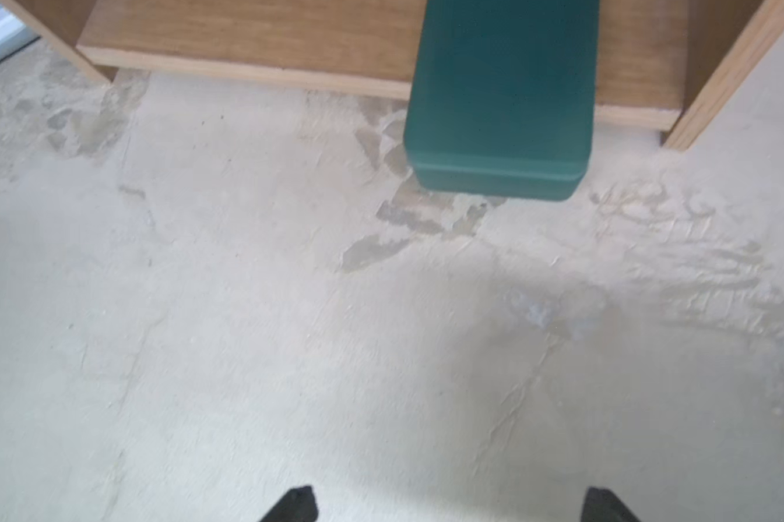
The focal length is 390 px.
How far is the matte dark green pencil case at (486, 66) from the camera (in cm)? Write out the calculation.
Real span ≈ 7.0 cm
Edges: (416, 62), (595, 74)
Span in pixels = √((595 - 416)² + (74 - 62)²) = 179 px
Distance = focal length · real span / span in pixels = 390 · 7.0 / 179 = 15.3 cm
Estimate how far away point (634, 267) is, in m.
0.174
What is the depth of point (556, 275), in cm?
17.6
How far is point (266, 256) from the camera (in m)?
0.192
